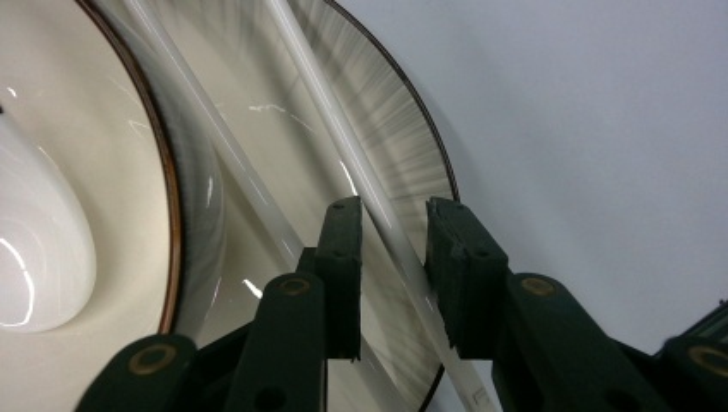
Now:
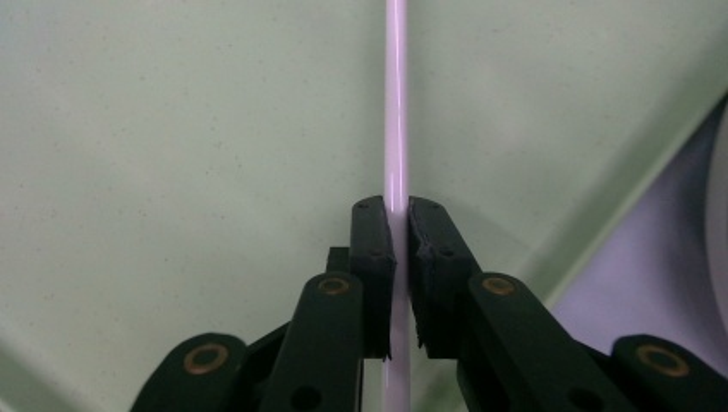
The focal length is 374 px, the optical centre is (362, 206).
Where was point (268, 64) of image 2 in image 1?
out of view
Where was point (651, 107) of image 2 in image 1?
out of view
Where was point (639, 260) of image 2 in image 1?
out of view
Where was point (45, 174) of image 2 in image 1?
out of view
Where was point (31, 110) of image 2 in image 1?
out of view
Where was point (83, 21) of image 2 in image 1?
out of view
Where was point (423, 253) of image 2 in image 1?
on the gripper
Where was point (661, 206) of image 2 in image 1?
out of view
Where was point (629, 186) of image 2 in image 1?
out of view
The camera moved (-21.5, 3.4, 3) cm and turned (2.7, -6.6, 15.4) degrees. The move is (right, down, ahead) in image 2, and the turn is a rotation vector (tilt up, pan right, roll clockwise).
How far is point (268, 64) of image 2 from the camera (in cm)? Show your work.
Same point in image 1: out of view, so can't triangulate
Depth by eye ~ 11.7 cm
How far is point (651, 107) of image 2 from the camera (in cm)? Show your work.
Same point in image 1: out of view, so can't triangulate
Depth by eye ~ 11.0 cm
